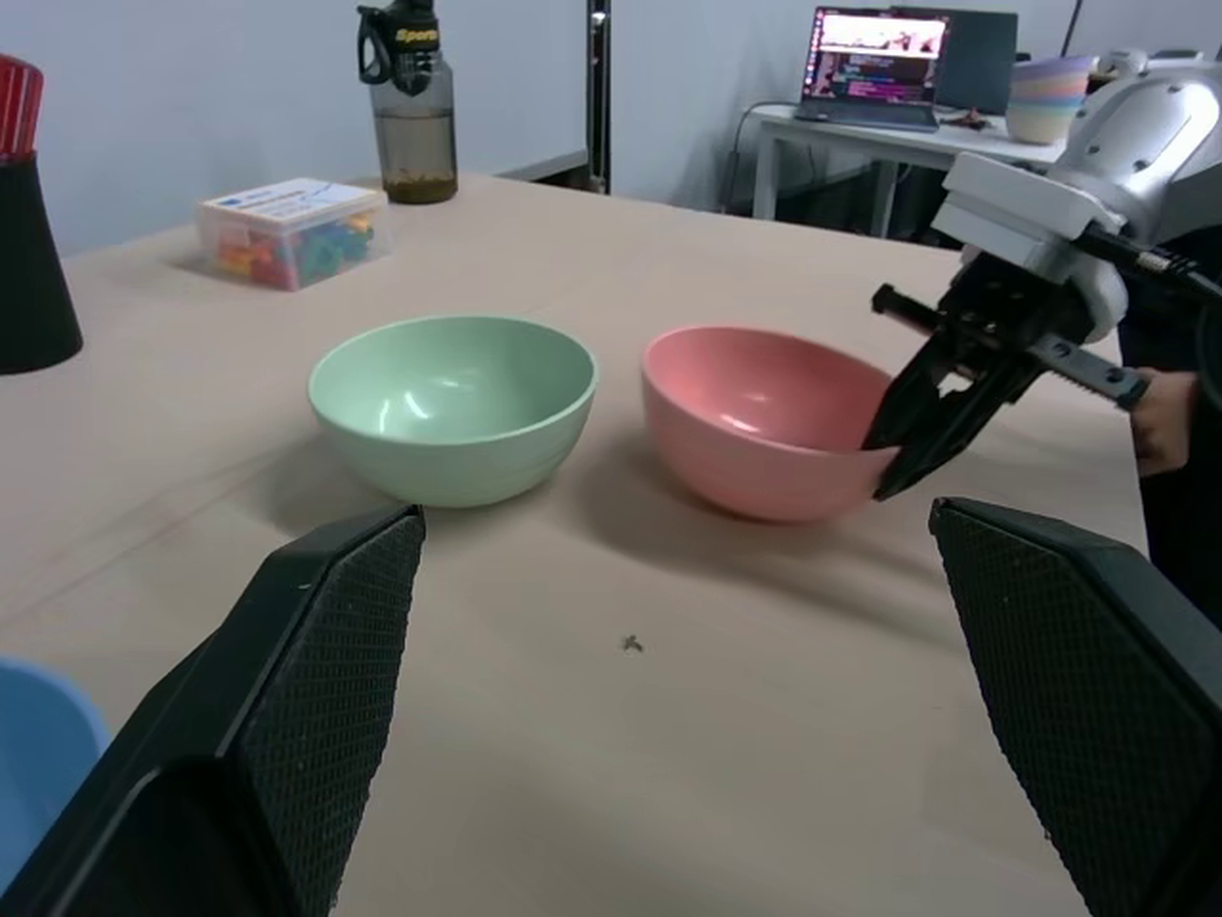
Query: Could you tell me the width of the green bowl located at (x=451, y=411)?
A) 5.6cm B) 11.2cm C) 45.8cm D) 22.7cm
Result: B
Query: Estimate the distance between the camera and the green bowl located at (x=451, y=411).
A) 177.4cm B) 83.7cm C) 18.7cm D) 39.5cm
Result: D
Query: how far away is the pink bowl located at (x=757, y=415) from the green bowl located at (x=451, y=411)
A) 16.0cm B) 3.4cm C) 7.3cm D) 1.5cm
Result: A
